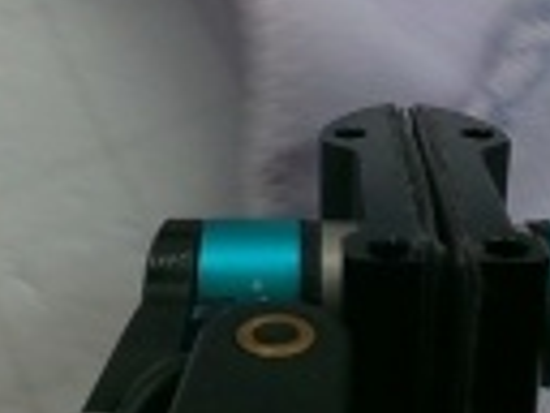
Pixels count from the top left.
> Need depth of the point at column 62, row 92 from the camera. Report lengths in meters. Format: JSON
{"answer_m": 0.121}
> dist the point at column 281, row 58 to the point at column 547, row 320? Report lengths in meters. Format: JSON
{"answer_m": 0.046}
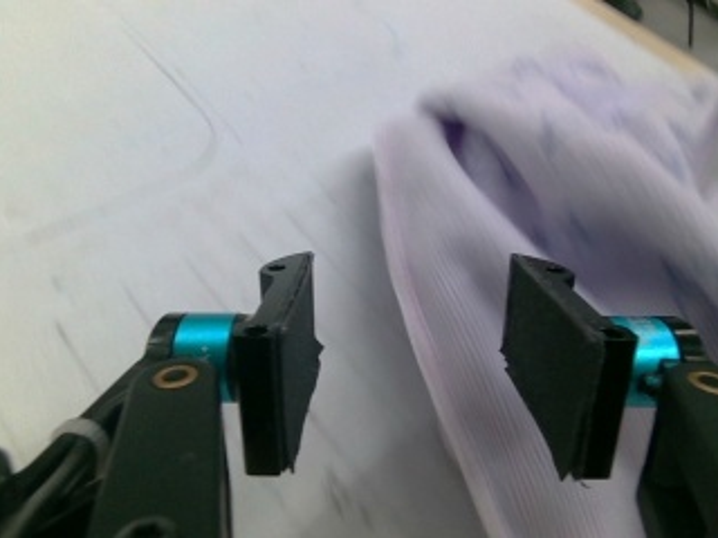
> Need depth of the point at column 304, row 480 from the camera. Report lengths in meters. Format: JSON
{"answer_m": 0.123}
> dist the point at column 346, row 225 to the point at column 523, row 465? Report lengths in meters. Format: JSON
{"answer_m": 0.100}
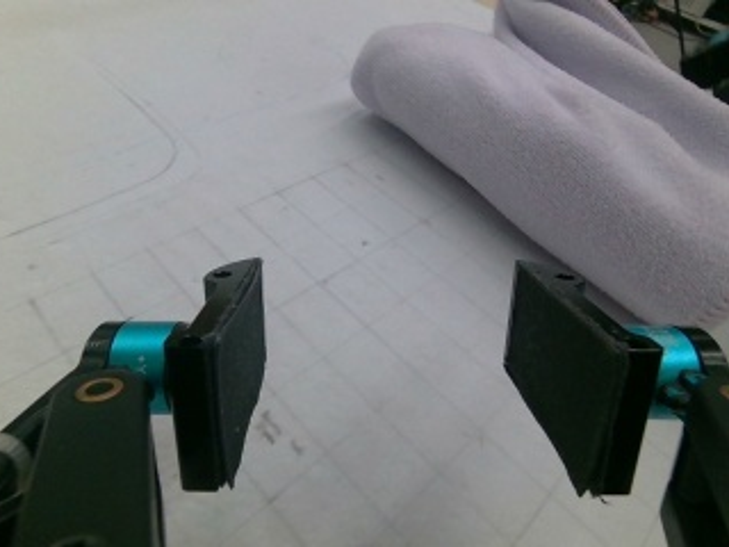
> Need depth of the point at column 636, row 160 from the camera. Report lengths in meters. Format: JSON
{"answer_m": 0.187}
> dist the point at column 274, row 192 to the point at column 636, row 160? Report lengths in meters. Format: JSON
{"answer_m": 0.140}
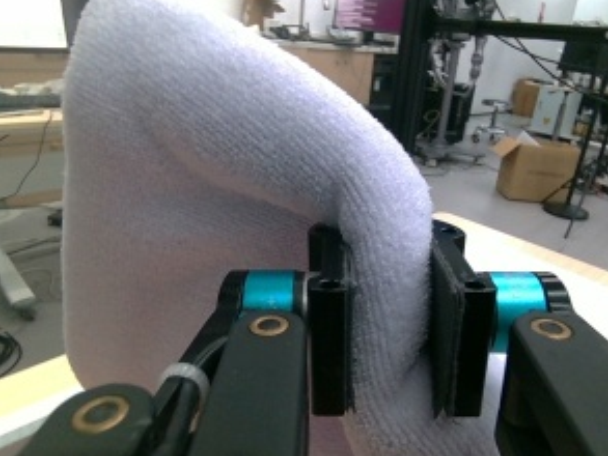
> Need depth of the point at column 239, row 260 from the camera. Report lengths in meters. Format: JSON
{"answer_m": 0.104}
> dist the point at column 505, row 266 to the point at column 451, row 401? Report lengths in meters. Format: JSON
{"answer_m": 0.637}
